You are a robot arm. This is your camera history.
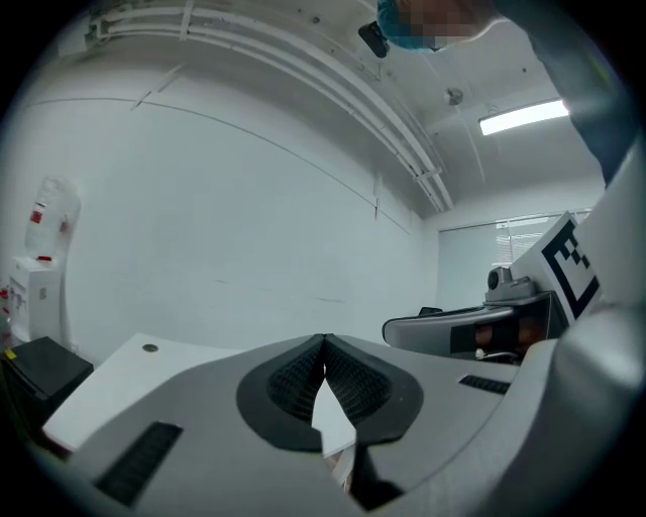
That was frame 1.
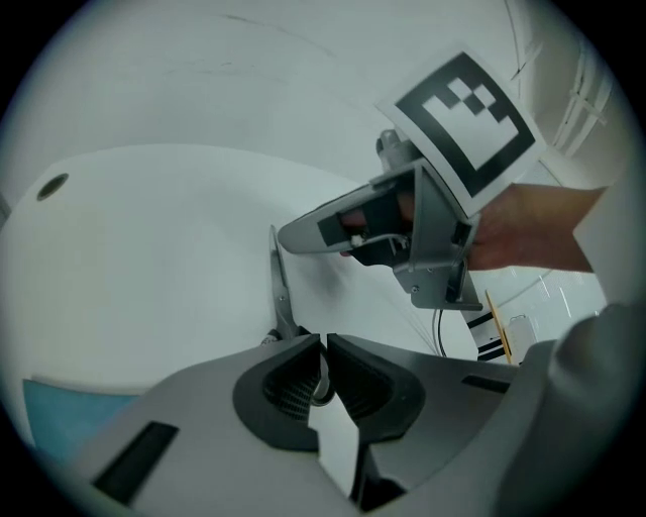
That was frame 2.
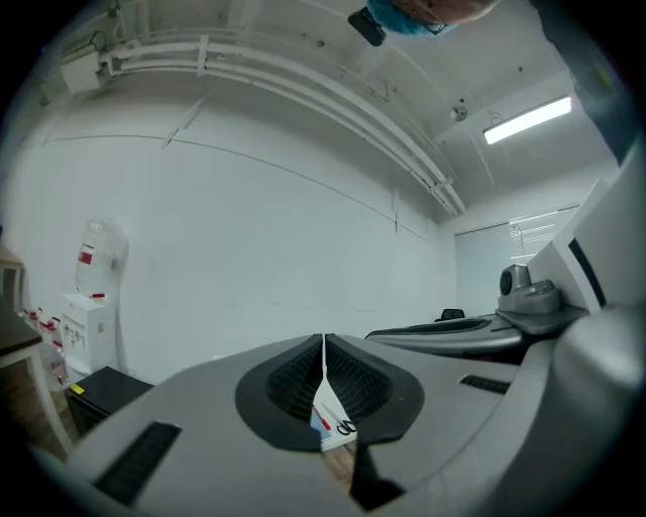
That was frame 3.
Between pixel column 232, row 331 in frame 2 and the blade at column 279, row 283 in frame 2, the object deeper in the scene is the blade at column 279, row 283 in frame 2.
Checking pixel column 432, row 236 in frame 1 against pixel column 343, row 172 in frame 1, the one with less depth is pixel column 343, row 172 in frame 1.
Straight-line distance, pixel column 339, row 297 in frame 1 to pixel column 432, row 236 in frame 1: 2.1 m.
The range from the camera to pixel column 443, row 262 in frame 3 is 2.3 m.
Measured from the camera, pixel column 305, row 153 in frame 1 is 1.2 m away.
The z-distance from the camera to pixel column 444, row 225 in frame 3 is 2.3 m.
